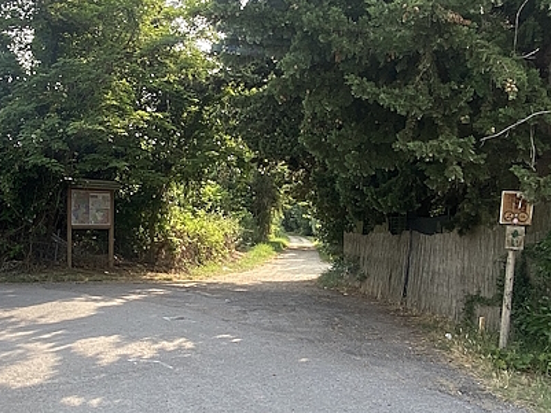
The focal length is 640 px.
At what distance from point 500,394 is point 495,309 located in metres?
2.89

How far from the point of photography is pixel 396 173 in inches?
436

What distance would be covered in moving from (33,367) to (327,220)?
473 inches

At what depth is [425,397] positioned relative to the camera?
584 cm

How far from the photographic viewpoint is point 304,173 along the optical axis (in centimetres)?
1602

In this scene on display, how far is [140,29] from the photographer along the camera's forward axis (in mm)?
14586

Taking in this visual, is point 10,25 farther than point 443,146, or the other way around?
point 10,25

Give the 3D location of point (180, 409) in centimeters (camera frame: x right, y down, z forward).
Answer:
(-76, 163, 509)

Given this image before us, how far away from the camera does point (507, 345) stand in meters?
7.76

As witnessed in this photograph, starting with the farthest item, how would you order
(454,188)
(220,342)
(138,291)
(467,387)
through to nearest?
(138,291) → (454,188) → (220,342) → (467,387)

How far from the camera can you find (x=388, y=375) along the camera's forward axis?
660 centimetres

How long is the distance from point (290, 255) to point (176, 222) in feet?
49.3

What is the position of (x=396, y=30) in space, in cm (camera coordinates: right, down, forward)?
(120, -178, 658)

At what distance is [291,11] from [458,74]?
6.57ft

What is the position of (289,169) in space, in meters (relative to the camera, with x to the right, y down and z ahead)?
(0.32, -0.95, 16.41)

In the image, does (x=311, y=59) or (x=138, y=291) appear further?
(x=138, y=291)

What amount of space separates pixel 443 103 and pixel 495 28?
3.52ft

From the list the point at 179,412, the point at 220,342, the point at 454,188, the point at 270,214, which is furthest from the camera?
the point at 270,214

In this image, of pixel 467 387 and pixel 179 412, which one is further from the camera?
pixel 467 387

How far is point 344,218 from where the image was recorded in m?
16.2

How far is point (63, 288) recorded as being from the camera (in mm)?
12534

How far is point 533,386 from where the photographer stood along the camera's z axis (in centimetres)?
633

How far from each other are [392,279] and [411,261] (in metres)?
1.03
